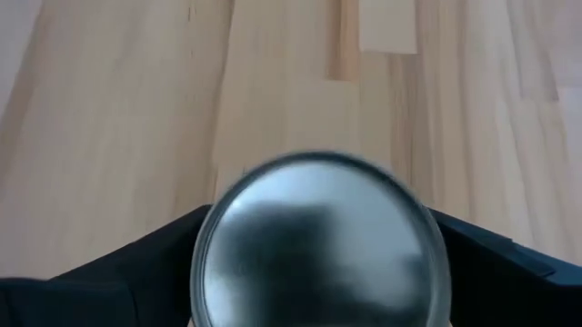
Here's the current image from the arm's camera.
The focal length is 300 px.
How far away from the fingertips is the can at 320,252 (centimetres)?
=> 3.1
